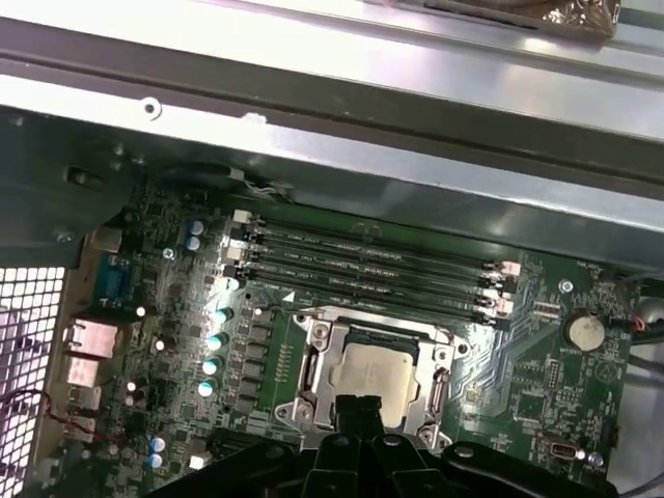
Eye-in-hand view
(1) Kindly provide the distance between the surface at (272, 237) and the surface at (438, 439).
Solution: Approximately 148 millimetres.
(2) If you stretched a string from the surface at (469, 49) straight to the surface at (578, 180), how long would it be?
Solution: About 214 millimetres, straight-line.
(3) the surface at (125, 48) further than 200 millimetres from cam
Return a boolean.
Solution: false
(4) Tell me how much more distant the surface at (272, 237) is than the surface at (578, 180).
Solution: Around 147 millimetres deeper.
(5) Let me know how far beyond the surface at (75, 174) the surface at (469, 49) sits along the viewing direction.
Solution: Looks like 111 millimetres.
(6) What's the distance to the surface at (438, 439) from the camera position?
Solution: That's 232 millimetres.
(7) Would you say the surface at (261, 247) sits under 300 millimetres away from the camera? Return a boolean.
Solution: true
